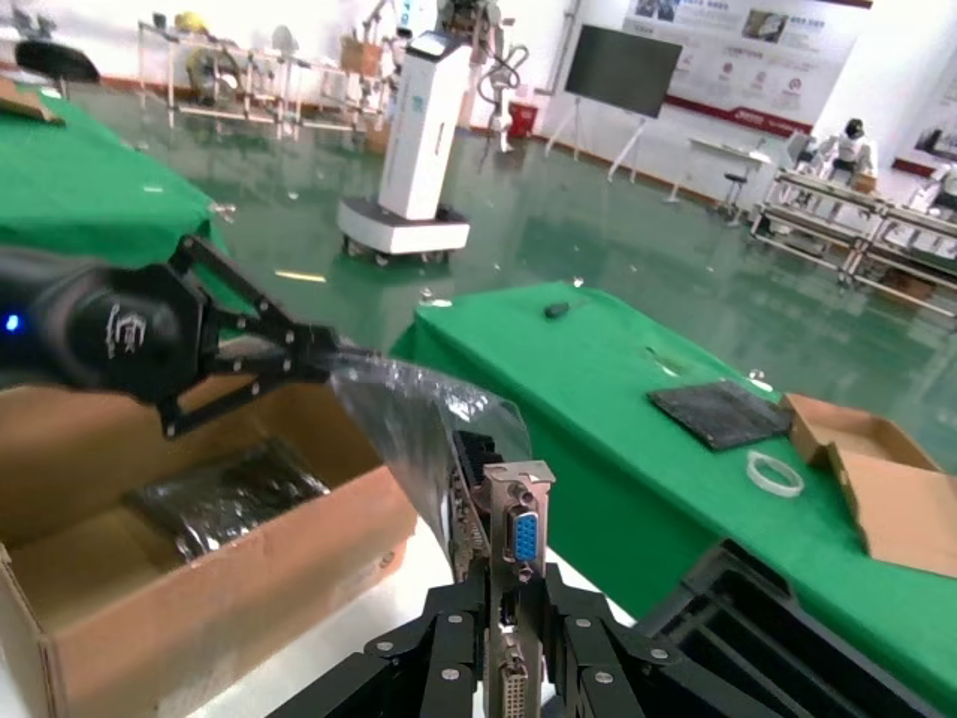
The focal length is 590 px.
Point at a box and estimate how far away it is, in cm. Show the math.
Position in the image: (361, 59)
Endpoints: (341, 52), (380, 62)
Size in the image = sqrt((380 - 341)^2 + (62 - 52)^2) = 40 px
Real size: about 39.4 cm
Depth = focal length * real size / size in the image = 590 * 39.4 / 40 = 581.1 cm
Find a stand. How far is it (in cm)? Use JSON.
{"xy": [633, 142], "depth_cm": 686.7}
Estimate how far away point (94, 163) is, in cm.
143.2
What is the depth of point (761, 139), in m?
6.356
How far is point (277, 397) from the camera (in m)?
0.672
